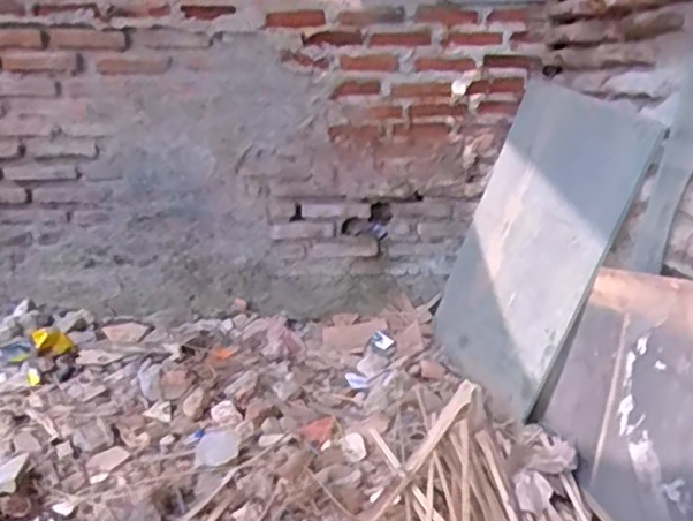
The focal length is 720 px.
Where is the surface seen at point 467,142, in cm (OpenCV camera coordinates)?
(35.8, -34.8, 211.4)

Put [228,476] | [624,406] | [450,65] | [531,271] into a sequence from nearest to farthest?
[624,406]
[228,476]
[531,271]
[450,65]

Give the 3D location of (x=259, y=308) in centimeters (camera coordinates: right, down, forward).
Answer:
(-26.4, 14.5, 217.8)

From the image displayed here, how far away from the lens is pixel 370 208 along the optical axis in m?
2.194

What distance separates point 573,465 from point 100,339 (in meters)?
1.323

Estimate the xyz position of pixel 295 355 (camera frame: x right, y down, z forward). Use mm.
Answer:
(-142, 263, 1989)

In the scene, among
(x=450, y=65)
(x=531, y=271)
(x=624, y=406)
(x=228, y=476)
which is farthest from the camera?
(x=450, y=65)

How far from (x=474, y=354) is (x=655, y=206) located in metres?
0.632

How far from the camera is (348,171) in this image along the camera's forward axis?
2.140 meters

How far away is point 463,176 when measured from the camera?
2.134 m

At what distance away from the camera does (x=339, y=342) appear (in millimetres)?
2059

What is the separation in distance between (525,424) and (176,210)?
1194 millimetres

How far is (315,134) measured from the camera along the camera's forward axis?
211.2 cm

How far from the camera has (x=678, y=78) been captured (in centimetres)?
145.1

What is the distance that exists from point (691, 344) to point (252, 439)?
90.5cm

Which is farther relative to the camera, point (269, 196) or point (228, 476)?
point (269, 196)

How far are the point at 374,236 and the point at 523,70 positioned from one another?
25.58 inches

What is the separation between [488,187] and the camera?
2.036 meters

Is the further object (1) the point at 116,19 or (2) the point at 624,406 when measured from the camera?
(1) the point at 116,19

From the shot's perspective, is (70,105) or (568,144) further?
(70,105)

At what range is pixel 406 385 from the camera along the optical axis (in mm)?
1784

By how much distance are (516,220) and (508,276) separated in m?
0.148

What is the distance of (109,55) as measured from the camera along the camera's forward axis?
2.134 meters
